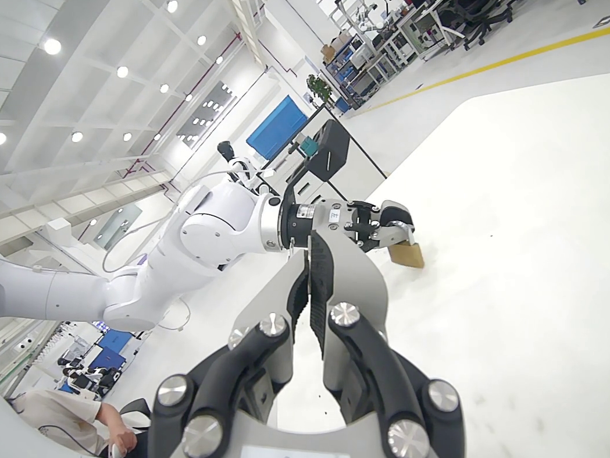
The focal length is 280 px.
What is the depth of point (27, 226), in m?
3.996
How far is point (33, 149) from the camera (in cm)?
371.8
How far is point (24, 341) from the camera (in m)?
3.782
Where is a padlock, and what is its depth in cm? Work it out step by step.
Location: (407, 255)
Endpoints: (388, 251), (422, 257)
Size in the image = √((422 - 388)² + (257 - 251)²) = 35 px
Actual size ≈ 4.2 cm
Distance = focal length · actual size / size in the image = 280 · 4.2 / 35 = 33.6 cm
